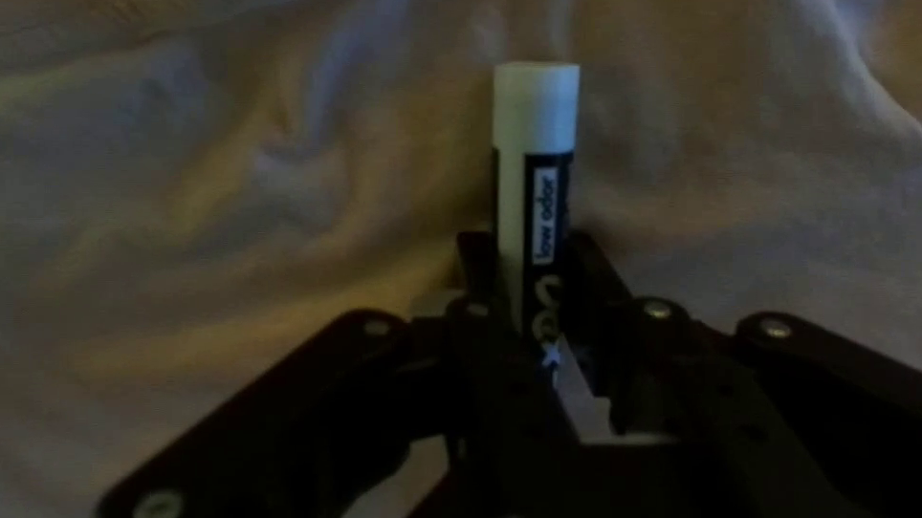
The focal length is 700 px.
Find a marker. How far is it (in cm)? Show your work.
Pixel: (534, 85)
Edges: (494, 212), (567, 217)
Span in pixels = √((567 − 494)² + (217 − 212)²) = 73 px
True span ≈ 1.6 cm
Depth = focal length × true span ÷ span in pixels = 700 × 1.6 ÷ 73 = 15.3 cm
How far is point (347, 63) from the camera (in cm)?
16.4
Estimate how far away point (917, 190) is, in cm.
16.7
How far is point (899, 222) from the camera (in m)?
0.170
